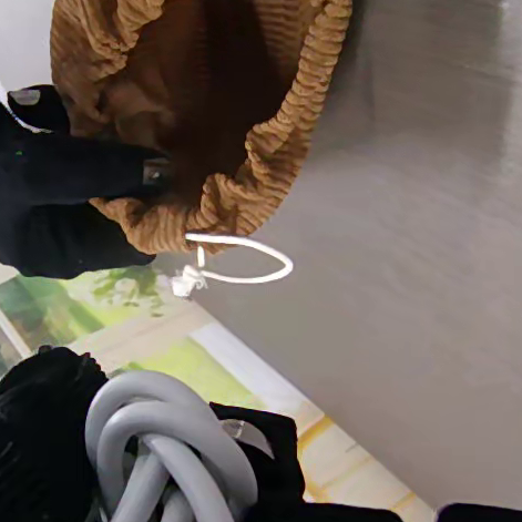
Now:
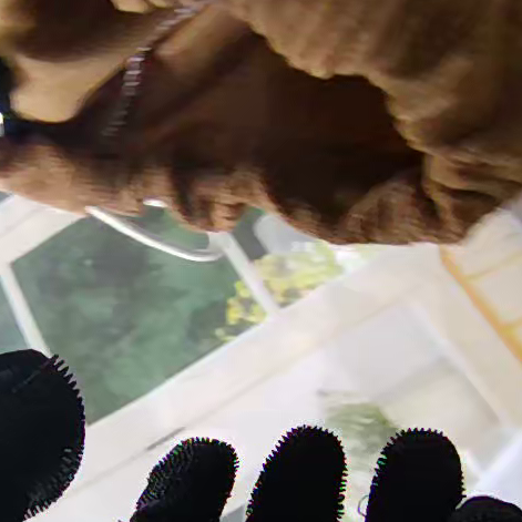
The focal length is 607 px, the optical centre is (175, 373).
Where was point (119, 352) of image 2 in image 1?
out of view
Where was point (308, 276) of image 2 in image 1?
hidden
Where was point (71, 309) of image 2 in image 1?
out of view
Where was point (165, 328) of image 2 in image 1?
out of view
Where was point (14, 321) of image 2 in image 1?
out of view
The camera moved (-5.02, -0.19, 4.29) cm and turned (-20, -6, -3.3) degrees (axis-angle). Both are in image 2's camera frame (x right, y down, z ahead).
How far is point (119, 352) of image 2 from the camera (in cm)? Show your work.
Same point in image 1: out of view, so can't triangulate
Depth by eye ~ 56.8 cm
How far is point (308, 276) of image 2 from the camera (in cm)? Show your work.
Same point in image 1: hidden, so can't triangulate
Depth by eye ~ 53.7 cm
